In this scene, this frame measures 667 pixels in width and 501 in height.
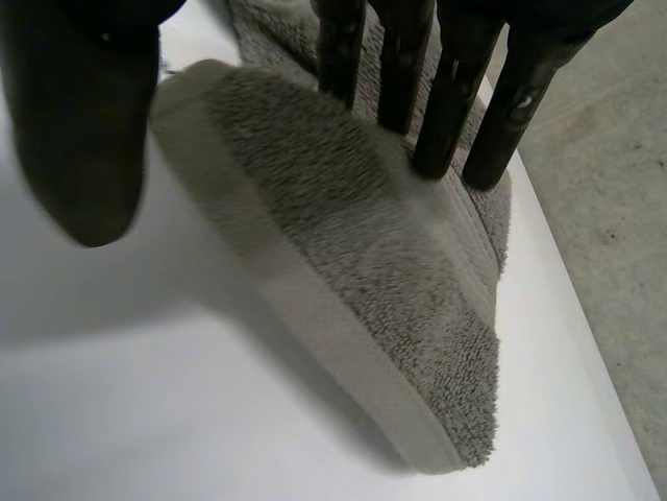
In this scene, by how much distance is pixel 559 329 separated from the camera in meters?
0.516

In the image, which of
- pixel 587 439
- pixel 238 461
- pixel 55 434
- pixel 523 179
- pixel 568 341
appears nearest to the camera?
pixel 55 434

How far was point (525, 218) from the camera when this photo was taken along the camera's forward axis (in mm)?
593

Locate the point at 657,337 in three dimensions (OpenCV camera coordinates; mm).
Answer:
(475, 131, 590)

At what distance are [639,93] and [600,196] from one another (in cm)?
15.6

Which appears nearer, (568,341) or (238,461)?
(238,461)

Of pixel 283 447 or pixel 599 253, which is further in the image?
pixel 599 253

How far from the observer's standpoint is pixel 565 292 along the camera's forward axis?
60.6 cm

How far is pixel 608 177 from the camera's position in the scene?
624mm

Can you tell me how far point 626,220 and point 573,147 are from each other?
13.8cm

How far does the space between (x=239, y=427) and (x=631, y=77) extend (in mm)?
730

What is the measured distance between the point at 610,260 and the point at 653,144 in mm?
177

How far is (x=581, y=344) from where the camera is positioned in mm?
569

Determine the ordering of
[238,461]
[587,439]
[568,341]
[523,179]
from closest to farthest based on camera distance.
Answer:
1. [238,461]
2. [587,439]
3. [568,341]
4. [523,179]

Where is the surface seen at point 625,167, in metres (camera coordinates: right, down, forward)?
(0.444, -0.119, 0.609)

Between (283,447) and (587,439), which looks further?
(587,439)

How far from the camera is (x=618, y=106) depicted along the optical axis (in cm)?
61.4

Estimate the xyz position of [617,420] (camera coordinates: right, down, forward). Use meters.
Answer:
(0.400, 0.240, 0.565)

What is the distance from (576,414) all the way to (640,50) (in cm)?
53.1

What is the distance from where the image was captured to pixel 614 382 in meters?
0.622

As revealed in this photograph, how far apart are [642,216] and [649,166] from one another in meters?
0.073

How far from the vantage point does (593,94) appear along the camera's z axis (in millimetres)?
633

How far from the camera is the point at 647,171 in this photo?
1.947 ft
